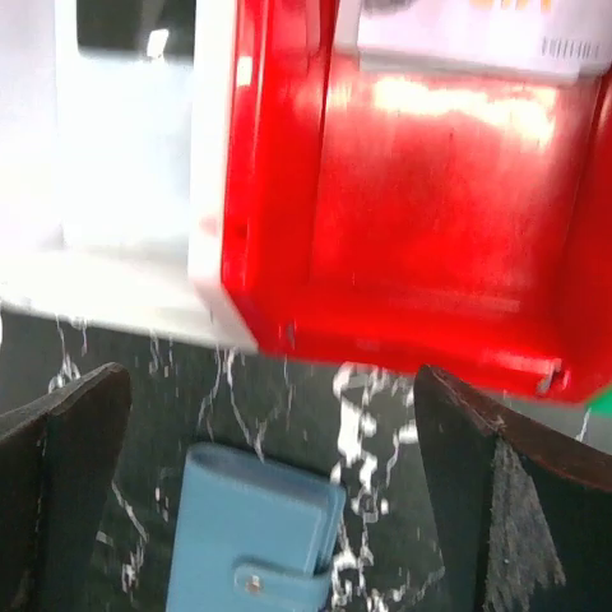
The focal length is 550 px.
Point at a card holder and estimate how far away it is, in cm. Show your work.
Location: (254, 534)
Edge pixels: (177, 525), (335, 547)
Size in pixels = √((335 - 177)² + (547 - 525)²) = 160 px
Physical size ≈ 7.9 cm
Depth = focal length · physical size / size in pixels = 550 · 7.9 / 160 = 27.2 cm
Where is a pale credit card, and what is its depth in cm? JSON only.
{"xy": [488, 26], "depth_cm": 18.9}
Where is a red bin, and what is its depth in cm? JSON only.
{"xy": [444, 191], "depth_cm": 21.5}
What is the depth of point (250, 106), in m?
0.151
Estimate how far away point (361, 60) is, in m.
0.208
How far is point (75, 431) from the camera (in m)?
0.112
